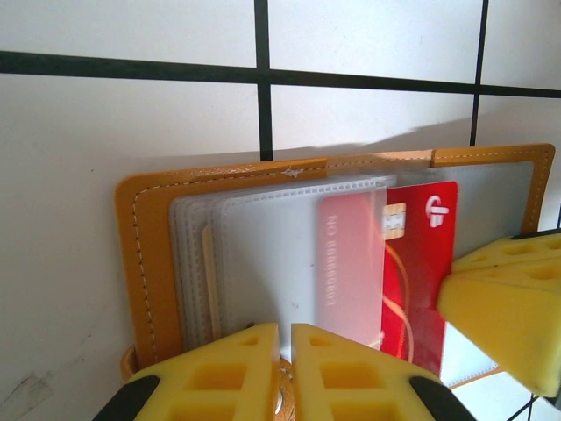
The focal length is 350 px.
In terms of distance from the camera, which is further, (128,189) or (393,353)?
(393,353)

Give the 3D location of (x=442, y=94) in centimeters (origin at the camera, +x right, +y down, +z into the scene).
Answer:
(6.1, -4.4, 12.9)

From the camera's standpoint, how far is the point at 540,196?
144 millimetres

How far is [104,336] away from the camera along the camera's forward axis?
8.2 cm

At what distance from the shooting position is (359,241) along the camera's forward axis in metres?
0.099

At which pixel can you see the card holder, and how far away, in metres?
[150, 264], 0.079 metres

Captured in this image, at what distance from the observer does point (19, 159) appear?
67 mm

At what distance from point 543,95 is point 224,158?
17.1 cm

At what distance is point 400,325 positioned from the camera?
4.53 inches

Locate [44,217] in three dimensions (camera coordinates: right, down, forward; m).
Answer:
(-0.049, 0.001, 0.071)

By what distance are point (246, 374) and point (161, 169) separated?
0.160 ft

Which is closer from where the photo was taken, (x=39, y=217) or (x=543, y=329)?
(x=39, y=217)

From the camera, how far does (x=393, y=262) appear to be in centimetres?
10.7

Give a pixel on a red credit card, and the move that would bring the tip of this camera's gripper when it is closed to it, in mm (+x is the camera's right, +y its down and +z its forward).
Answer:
[421, 264], offset (45, -17, 20)

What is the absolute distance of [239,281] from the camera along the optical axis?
8.4 centimetres

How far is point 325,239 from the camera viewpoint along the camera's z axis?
94 mm

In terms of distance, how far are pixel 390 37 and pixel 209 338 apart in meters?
0.106

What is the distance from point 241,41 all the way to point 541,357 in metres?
0.117

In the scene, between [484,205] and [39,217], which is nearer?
[39,217]
